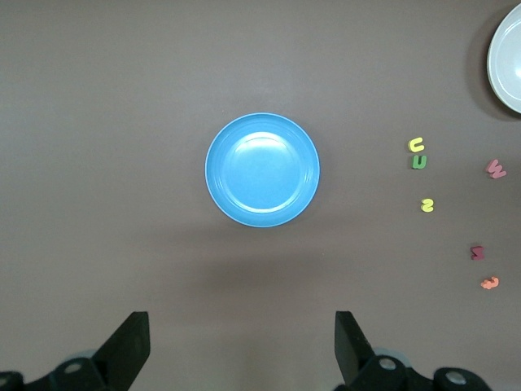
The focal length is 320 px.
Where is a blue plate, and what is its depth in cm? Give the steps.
Position in the image: (263, 167)
Edges: (205, 169), (319, 169)
Size in the image = 319 - 205 = 114 px
Real size ≈ 19.6 cm
Depth = focal length · real size / size in the image = 320 · 19.6 / 114 = 55.0 cm
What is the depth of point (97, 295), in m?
0.594
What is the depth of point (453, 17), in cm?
53.5
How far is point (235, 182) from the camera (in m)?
0.562
